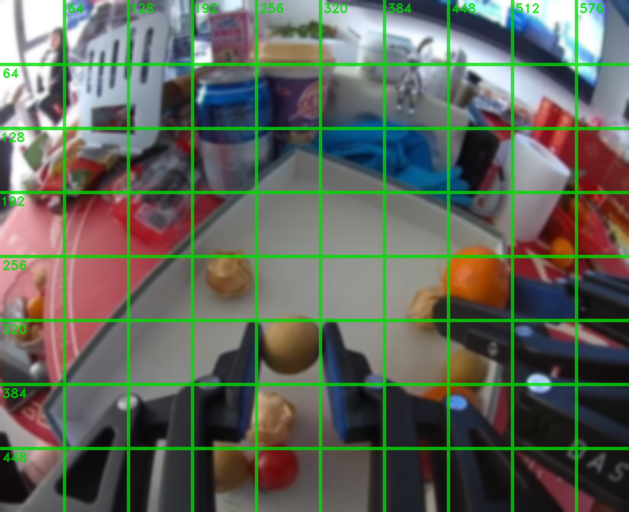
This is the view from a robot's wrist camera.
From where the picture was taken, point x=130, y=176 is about 20.2 centimeters away.
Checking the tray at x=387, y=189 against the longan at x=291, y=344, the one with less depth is the longan.
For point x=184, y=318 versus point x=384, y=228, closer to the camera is point x=184, y=318.
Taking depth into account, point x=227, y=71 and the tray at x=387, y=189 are 16.0 centimeters apart.
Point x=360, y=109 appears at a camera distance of 23.9 centimeters.
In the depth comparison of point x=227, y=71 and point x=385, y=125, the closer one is point x=227, y=71.
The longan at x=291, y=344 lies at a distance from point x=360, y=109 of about 23.1 centimeters.
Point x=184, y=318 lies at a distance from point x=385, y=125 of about 22.8 centimeters.
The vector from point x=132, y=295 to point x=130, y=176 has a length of 14.1 centimeters.
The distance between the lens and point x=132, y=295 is 12.3 centimeters.
